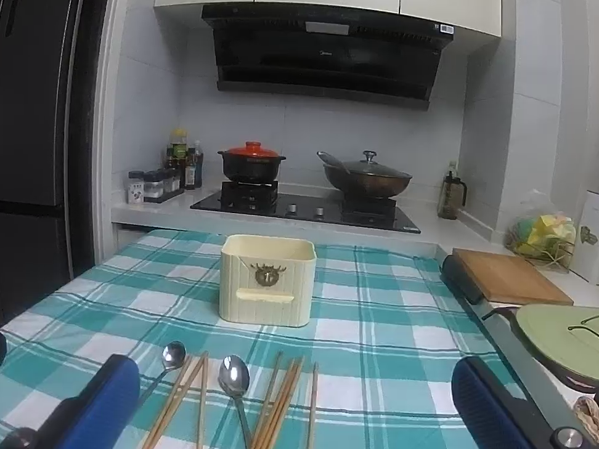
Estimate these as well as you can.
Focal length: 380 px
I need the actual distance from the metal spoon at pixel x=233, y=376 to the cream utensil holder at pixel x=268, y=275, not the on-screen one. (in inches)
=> 7.6
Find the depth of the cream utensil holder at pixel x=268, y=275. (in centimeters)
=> 61.1
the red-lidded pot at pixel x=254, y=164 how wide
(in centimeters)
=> 20.0
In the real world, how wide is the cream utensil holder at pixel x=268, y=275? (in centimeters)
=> 15.1
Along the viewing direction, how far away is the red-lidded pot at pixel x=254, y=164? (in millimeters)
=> 1277
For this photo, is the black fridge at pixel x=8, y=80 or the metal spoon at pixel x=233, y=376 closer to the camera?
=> metal spoon
